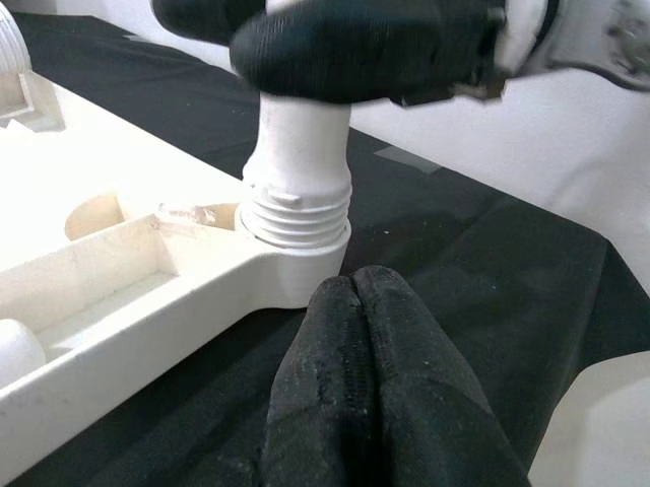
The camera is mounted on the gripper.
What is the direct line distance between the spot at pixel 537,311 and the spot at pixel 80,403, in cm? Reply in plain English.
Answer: Best guess: 24.3 centimeters.
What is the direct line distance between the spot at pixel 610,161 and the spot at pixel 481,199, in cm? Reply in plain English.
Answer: Best guess: 10.6 centimeters.
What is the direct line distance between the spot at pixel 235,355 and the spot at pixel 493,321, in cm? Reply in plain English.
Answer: Best guess: 14.9 centimeters.
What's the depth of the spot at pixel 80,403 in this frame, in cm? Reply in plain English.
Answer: The camera is 13.8 centimeters from the spot at pixel 80,403.
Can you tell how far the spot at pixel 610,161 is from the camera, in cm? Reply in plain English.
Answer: 34.4 centimeters, roughly.
